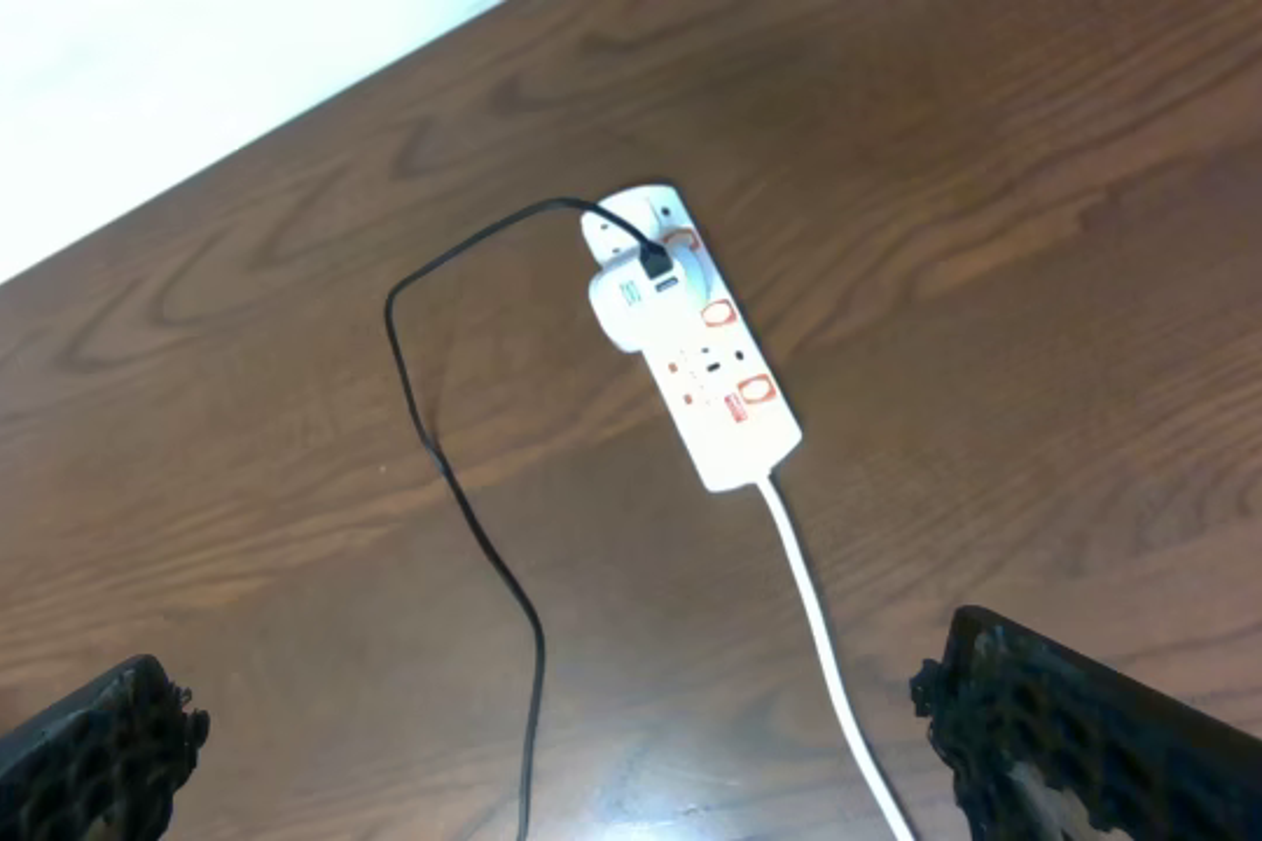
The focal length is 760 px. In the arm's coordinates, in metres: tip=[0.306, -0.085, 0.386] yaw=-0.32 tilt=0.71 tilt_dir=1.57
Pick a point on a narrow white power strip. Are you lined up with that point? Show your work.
Narrow white power strip: pixel (669, 316)
Where the gripper would land if it went straight down: (701, 618)
Error right in the image ≈ -0.007 m
Error up in the image ≈ 0.178 m
Image right, in the arm's axes = (cos(yaw), sin(yaw)) = (cos(-0.32), sin(-0.32)) = (0.949, -0.315)
Image up, in the arm's axes = (-sin(yaw), cos(yaw)) = (0.315, 0.949)
Move = error right × image right + error up × image up = -0.007 × (0.949, -0.315) + 0.178 × (0.315, 0.949) = (0.049, 0.171) m
Goal = tip + move = (0.306, -0.085) + (0.049, 0.171) = (0.355, 0.086) m
Distance to move = √(0.049² + 0.171²) = 0.178 m
Lined up (within 0.02 m)? 0.178 ≥ 0.02, so no
